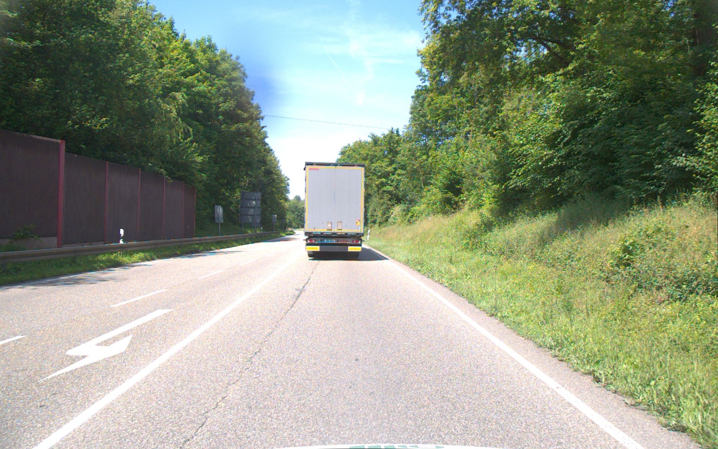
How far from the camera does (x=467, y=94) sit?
5633cm

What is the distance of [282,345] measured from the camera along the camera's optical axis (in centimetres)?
755

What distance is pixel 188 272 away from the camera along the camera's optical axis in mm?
18960

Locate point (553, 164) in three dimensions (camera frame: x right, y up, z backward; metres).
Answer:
(5.92, 1.70, -18.96)

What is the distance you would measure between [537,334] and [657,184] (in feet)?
29.5

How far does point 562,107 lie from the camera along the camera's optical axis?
19854 millimetres

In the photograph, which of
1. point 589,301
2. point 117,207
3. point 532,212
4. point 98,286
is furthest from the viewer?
point 117,207

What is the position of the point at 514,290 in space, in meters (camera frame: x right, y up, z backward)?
(3.12, -1.38, -12.63)

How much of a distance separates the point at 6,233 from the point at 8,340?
14761mm

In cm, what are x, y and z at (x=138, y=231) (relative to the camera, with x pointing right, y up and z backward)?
(-1170, -52, -3121)

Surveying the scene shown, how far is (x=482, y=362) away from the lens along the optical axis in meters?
6.76

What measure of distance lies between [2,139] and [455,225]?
19.8 metres

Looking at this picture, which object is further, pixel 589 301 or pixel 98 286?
pixel 98 286

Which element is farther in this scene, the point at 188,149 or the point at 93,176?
the point at 188,149

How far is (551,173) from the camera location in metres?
19.9

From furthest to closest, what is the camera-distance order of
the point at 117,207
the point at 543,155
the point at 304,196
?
the point at 117,207 > the point at 304,196 > the point at 543,155

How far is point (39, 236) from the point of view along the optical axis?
22113 millimetres

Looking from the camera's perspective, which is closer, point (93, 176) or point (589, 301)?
point (589, 301)

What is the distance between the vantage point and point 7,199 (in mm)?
20555

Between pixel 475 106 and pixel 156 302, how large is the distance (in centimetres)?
4683

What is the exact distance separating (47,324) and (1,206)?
1353 centimetres

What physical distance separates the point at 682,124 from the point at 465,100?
171ft

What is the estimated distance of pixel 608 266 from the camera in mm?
11398
